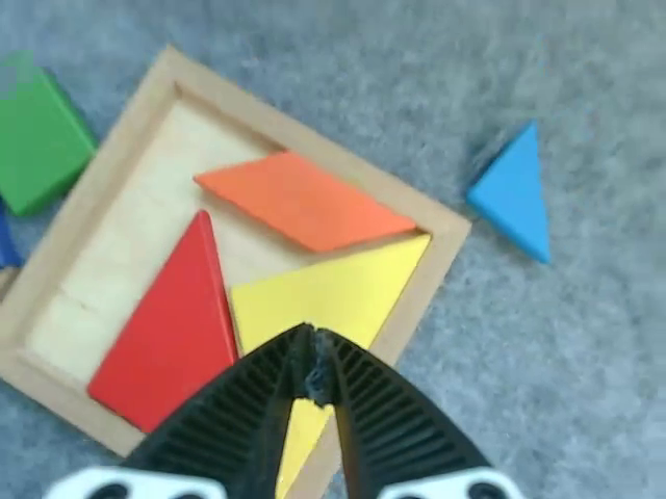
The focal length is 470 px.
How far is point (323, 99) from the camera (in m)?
0.19
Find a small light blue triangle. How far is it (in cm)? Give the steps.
Pixel: (513, 192)
Edge pixels: (466, 200), (541, 191)
Apparent span = √((541 - 466)² + (200 - 191)²) = 76 px
True span ≈ 2.7 cm
Depth = focal length · true span / apparent span = 470 · 2.7 / 76 = 16.7 cm
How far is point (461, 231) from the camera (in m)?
0.17
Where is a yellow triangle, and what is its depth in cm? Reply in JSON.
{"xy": [334, 290], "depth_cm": 17.5}
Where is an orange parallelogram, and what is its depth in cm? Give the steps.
Pixel: (301, 198)
Edge pixels: (286, 237), (323, 171)
Apparent span = √((323 - 286)² + (237 - 171)²) = 76 px
True span ≈ 2.9 cm
Depth = focal length · true span / apparent span = 470 · 2.9 / 76 = 17.9 cm
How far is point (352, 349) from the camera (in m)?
0.12
